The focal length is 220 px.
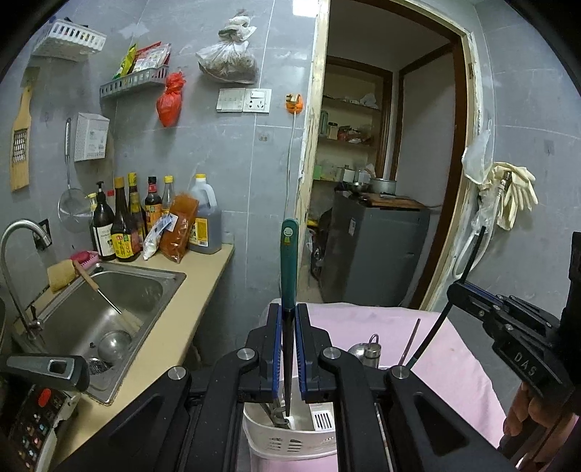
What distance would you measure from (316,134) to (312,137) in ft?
0.074

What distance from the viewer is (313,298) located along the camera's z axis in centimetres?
179.4

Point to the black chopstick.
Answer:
[474, 253]

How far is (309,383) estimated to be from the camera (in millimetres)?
63

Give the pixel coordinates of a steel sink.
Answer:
[72,321]

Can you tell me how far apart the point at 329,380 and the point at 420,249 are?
1.433 metres

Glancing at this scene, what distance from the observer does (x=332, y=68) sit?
148.5cm

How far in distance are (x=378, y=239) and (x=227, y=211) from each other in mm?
838

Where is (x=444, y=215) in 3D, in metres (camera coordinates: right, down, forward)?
(0.739, -0.176, 0.851)

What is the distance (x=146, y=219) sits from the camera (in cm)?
67.3

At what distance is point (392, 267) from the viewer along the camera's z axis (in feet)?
4.152

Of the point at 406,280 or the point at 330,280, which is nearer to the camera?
the point at 406,280

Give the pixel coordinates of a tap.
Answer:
(23, 223)

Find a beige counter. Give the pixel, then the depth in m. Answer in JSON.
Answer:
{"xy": [204, 287], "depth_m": 0.537}

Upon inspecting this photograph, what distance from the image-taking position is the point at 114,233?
20.88 inches

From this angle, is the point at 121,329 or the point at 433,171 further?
the point at 433,171

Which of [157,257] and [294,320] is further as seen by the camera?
[157,257]

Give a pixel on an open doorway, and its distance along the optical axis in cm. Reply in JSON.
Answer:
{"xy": [384, 182], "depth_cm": 135.5}

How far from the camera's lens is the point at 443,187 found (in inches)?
40.85

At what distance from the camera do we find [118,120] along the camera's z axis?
21.95 inches

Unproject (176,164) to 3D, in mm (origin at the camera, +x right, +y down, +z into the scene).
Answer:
(-382, -305, 660)

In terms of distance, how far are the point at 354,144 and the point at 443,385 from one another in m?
2.015

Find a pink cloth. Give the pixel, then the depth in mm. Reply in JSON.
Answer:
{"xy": [454, 362], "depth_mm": 354}
